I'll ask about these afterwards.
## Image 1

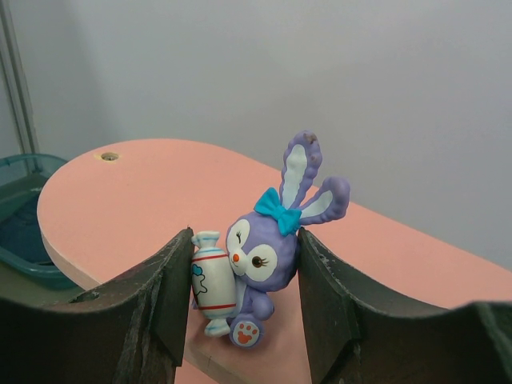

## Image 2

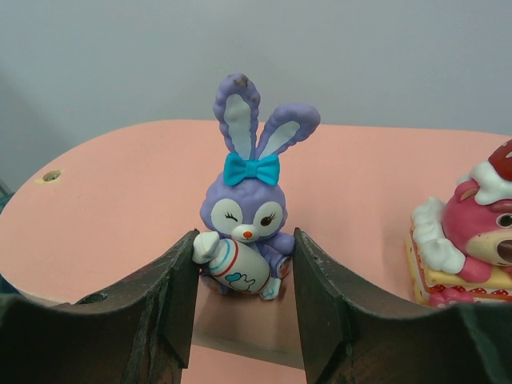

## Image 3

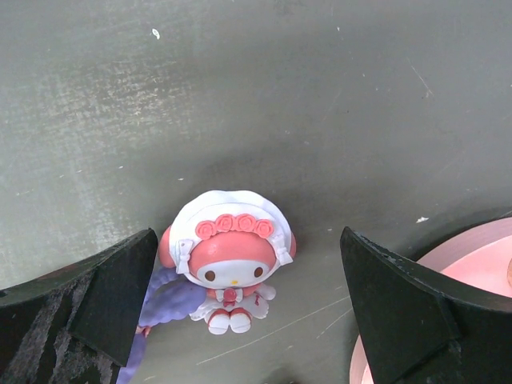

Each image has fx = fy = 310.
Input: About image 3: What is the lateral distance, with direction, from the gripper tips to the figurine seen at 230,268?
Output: left: 0.6 cm
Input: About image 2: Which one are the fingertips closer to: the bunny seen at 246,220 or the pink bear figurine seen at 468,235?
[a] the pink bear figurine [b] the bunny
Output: [b]
